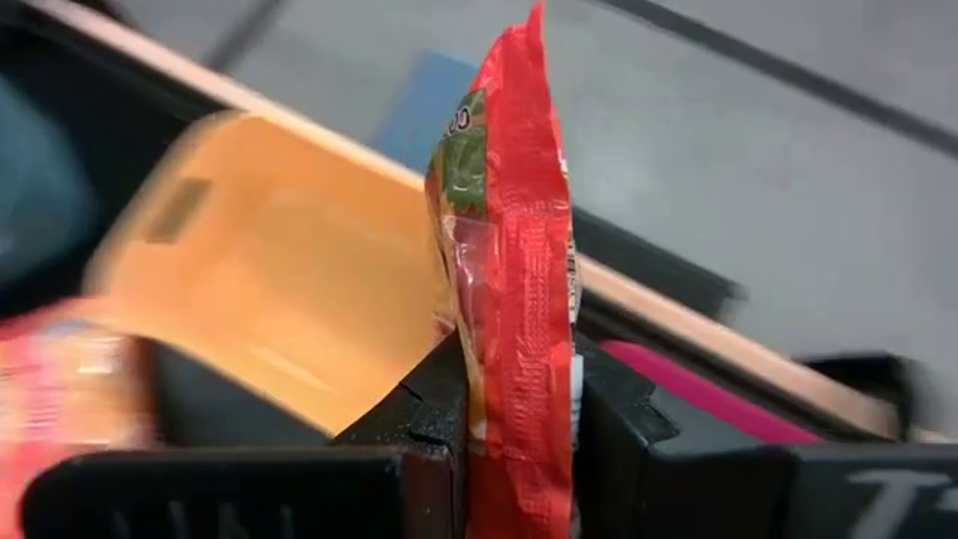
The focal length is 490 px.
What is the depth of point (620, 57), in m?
1.328
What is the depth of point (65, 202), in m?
0.331
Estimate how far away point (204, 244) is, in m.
0.318
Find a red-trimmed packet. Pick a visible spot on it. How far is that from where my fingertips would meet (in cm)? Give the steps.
Where the fingertips would meet: pixel (524, 348), depth: about 10.9 cm
Red-trimmed packet: pixel (497, 181), depth: about 7.3 cm
Ahead = object depth - fingertip depth = 7.3 - 10.9 = -3.6 cm
Right of the fingertips: about -0.7 cm
Down from the fingertips: about -3.1 cm
Total distance = sqrt(ahead^2 + right^2 + down^2) = sqrt((-3.6)^2 + (-0.7)^2 + (-3.1)^2) = 4.8 cm
